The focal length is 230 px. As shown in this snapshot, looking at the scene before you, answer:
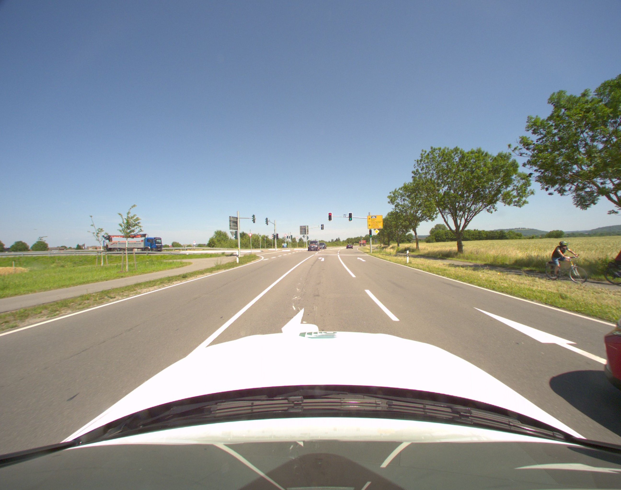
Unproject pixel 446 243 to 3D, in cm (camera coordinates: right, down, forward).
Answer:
(2688, 4, 4754)

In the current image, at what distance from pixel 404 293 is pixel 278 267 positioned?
9583 millimetres

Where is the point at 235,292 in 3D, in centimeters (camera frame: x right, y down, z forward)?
(-255, 156, 747)

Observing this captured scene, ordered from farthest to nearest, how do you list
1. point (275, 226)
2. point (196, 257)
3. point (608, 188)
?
point (275, 226), point (196, 257), point (608, 188)

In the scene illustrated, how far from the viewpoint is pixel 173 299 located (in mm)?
6687

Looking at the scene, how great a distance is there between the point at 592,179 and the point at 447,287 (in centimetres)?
1119

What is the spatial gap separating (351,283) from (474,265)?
45.2 ft

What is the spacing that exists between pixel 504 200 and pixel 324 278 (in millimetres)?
24099

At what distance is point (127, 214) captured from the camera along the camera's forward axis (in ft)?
55.1

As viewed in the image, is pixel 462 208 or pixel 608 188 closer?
pixel 608 188

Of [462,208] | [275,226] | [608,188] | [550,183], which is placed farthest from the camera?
[275,226]

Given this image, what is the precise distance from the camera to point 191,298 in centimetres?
666

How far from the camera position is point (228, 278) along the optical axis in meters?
10.6

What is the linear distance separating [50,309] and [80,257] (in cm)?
4338

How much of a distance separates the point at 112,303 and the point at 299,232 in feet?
177

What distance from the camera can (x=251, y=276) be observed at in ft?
36.5

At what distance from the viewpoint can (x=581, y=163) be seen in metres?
10.2

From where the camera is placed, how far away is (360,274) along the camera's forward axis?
11376 mm

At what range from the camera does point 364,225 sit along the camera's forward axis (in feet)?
115

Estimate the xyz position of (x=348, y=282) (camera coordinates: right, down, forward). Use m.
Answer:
(1.30, 1.49, 8.92)

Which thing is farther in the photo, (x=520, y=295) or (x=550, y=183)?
(x=550, y=183)

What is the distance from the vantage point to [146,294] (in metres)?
7.39

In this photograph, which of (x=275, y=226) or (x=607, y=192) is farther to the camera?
(x=275, y=226)
